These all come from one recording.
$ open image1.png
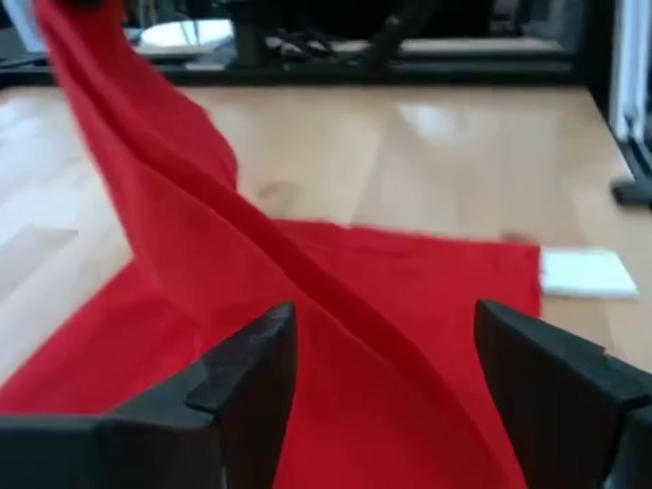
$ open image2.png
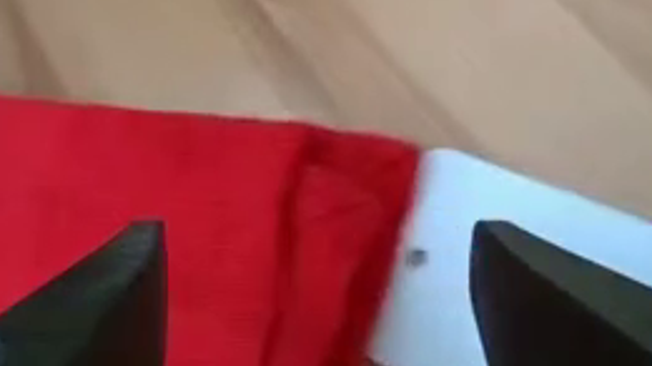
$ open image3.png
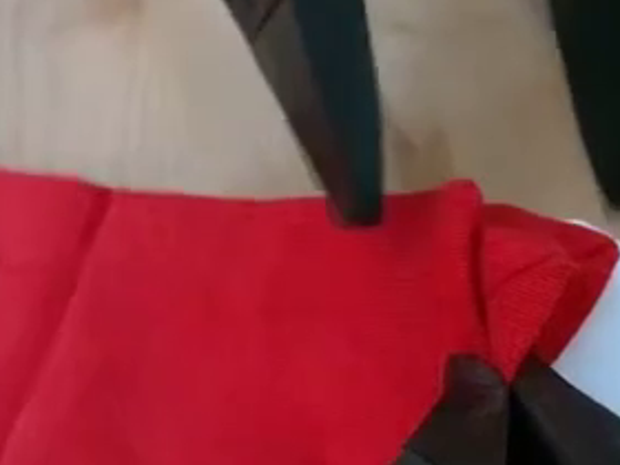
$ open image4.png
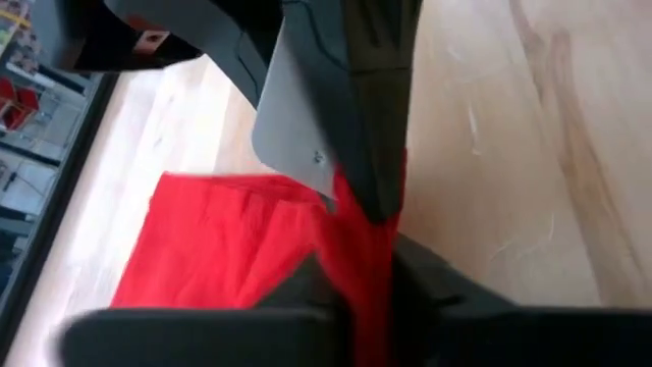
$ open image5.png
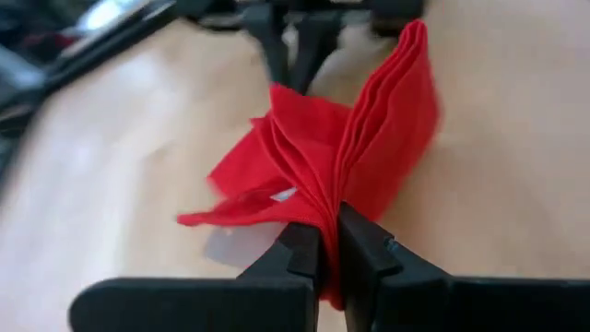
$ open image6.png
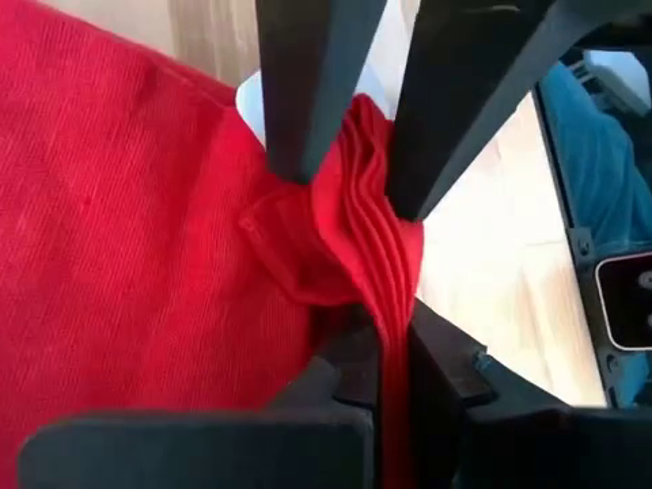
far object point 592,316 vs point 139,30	point 592,316
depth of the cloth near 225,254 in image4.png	0.170 metres
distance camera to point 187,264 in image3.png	0.163 metres
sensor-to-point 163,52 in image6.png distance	0.110 metres
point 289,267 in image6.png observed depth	0.106 metres
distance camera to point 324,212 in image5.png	0.094 metres
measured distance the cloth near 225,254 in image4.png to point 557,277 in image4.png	0.141 metres
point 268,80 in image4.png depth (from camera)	0.075 metres
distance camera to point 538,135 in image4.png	0.101 metres
